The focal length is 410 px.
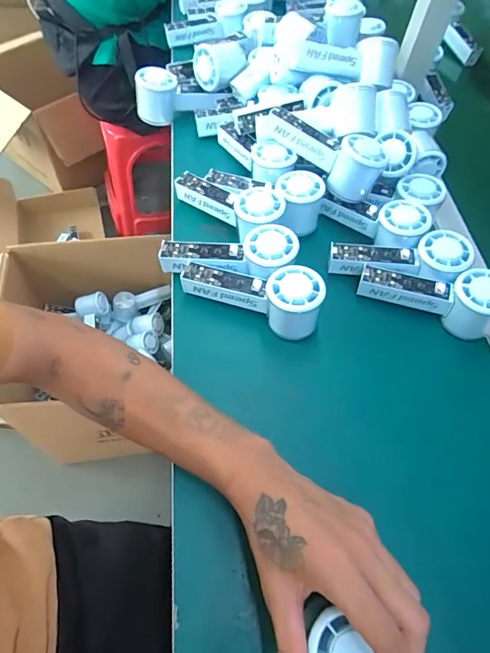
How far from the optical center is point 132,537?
514 mm

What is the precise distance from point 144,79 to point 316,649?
66.7 cm

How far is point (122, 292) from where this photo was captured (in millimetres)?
1015

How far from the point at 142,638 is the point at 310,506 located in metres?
0.307

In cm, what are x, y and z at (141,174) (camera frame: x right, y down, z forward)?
(-41.1, -59.9, 162.3)

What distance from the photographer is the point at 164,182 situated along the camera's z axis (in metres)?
1.587

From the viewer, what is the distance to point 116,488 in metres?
1.007

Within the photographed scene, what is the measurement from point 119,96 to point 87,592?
1023 mm

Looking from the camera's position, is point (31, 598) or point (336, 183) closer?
point (31, 598)

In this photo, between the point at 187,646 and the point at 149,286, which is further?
the point at 149,286

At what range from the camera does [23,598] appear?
0.397m

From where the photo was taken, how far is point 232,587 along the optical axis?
0.316m

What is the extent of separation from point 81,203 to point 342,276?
52.41 inches

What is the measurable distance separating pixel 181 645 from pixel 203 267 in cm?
33.3

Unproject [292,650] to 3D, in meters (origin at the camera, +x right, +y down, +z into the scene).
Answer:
(0.030, 0.200, 0.253)

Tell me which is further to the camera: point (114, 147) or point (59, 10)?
point (114, 147)

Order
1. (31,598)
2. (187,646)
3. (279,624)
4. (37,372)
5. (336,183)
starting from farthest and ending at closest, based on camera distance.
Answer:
(336,183)
(31,598)
(37,372)
(187,646)
(279,624)

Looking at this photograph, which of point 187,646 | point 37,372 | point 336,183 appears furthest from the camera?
point 336,183

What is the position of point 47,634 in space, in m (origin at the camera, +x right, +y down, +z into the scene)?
(-0.187, 0.292, 0.390)

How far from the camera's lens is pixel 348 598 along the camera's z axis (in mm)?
242

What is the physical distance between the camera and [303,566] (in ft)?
0.853

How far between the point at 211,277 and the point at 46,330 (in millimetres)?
168

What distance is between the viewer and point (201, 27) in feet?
2.449
